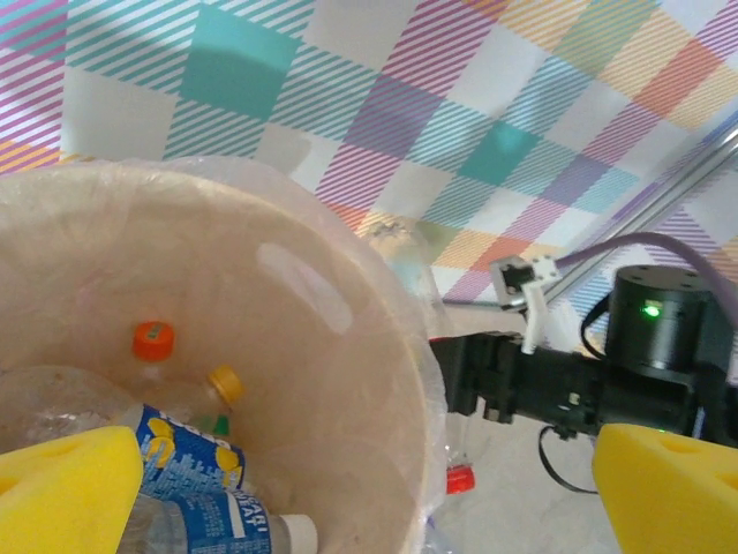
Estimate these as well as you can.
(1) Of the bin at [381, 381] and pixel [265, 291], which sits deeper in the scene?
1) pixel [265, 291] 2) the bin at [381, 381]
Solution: 1
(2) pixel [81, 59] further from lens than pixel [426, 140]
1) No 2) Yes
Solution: 1
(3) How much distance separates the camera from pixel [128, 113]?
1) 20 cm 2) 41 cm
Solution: 2
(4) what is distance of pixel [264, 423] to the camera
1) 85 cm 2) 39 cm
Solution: 2
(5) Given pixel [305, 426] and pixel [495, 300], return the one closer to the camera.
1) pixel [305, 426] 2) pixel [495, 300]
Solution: 1
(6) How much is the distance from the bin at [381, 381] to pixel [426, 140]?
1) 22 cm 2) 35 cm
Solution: 2
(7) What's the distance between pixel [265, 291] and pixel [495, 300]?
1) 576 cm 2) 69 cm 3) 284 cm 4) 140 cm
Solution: 2
